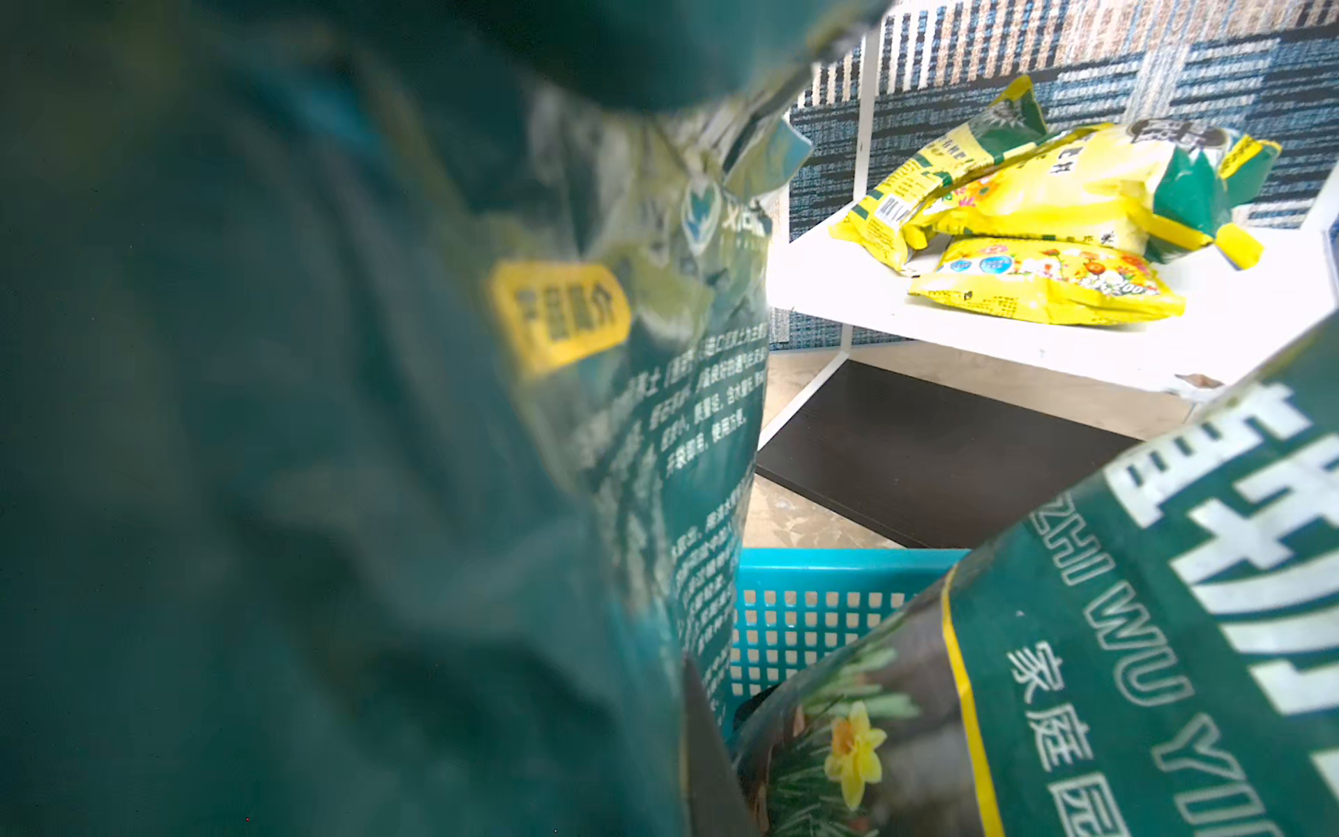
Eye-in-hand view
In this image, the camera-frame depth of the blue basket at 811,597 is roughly 252 mm.
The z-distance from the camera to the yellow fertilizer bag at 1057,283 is 239 mm.
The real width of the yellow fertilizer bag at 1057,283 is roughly 42 mm.
